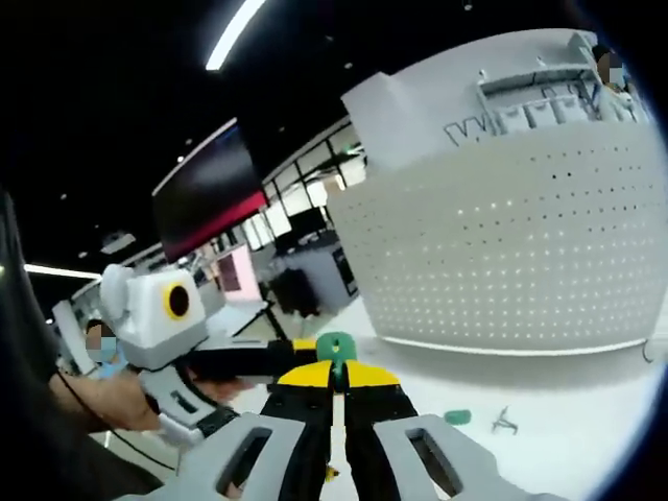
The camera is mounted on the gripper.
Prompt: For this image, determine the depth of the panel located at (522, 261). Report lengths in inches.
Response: 9.5 inches from the camera.

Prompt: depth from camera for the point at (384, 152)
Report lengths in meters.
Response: 2.529 meters.

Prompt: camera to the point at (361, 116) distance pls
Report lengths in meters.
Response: I'd estimate 2.483 meters.

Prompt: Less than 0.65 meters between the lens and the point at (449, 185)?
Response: Yes

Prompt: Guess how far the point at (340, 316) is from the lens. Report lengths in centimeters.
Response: It's about 73.5 centimeters away.

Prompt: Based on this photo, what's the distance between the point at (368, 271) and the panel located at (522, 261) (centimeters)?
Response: Best guess: 30.5 centimeters.

